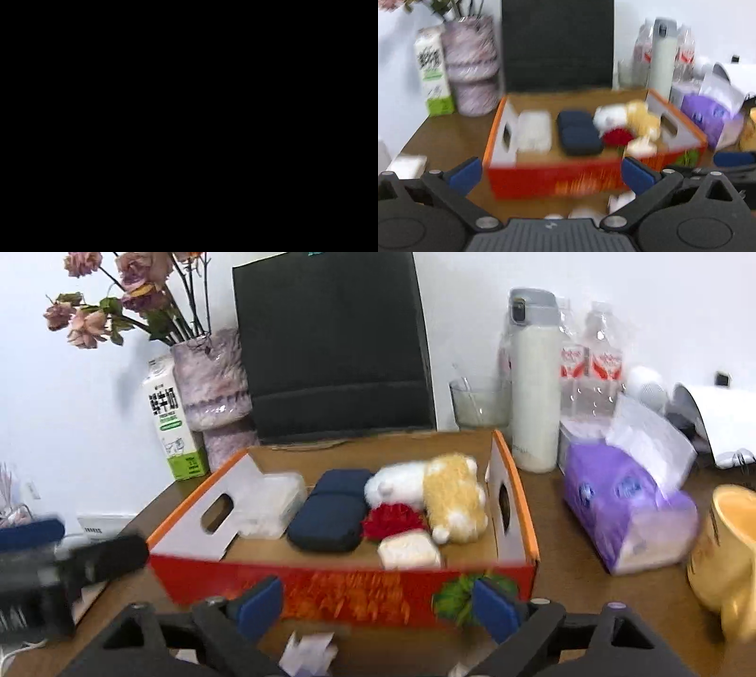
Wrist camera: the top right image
farther from camera: the navy case at pixel [579, 133] or the box at pixel [554, 181]? Format: JSON
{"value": "navy case"}
Could you tell me the width of the navy case at pixel [579, 133]? (Unit: cm) Format: JSON
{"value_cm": 7.2}
